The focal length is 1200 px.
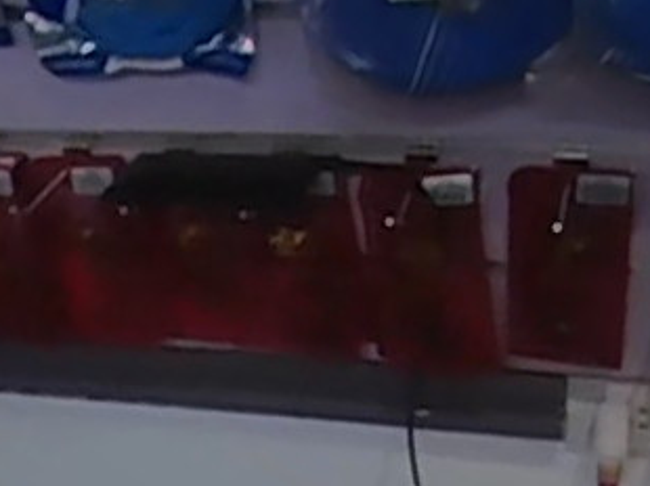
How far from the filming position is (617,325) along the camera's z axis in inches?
35.46

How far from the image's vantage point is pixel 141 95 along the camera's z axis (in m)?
0.987

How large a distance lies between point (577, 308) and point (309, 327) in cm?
22.0

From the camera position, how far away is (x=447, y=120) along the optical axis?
2.892 feet

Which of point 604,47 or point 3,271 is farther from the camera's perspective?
point 3,271

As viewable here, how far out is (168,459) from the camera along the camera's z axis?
3.808ft

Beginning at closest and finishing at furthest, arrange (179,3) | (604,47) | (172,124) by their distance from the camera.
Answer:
(604,47) < (179,3) < (172,124)

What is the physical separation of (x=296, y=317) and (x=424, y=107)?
0.215 m

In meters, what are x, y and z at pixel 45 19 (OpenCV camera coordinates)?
(-0.214, -0.171, 0.928)

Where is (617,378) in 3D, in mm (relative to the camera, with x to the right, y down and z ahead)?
(227, 105, 930)

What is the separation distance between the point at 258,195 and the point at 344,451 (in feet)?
0.881

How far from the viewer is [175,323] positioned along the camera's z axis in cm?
102.0

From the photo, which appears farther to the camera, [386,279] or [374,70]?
[386,279]

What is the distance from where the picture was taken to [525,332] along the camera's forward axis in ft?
3.016

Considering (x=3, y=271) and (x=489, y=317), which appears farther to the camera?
(x=3, y=271)

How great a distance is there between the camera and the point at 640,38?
744 mm

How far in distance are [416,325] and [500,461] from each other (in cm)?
15.0

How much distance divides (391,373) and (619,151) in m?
0.269

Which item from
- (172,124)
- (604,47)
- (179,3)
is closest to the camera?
(604,47)

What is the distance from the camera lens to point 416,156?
0.911 meters

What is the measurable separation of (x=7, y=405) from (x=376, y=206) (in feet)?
1.622

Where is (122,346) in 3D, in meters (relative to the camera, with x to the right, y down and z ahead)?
(-0.174, 0.089, 1.039)

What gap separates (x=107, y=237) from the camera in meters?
0.988
